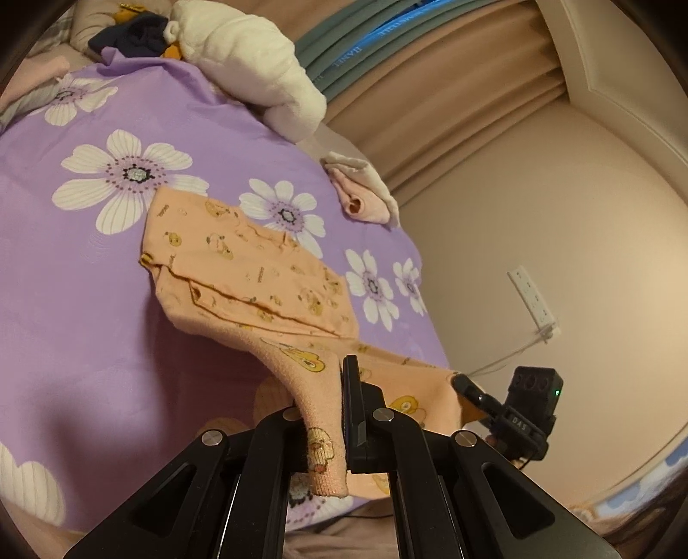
| camera depth of point (432, 330) | 0.924 meters |
| point (271, 502) camera distance | 0.046 meters |
| distance camera to point (259, 79) | 0.428 meters |
| point (372, 89) camera range | 1.108 meters |
| point (364, 195) depth (from camera) | 0.754 meters |
| point (432, 330) to point (259, 79) dist | 0.941 meters |
| distance from point (271, 502) to point (454, 340) | 1.376 meters |
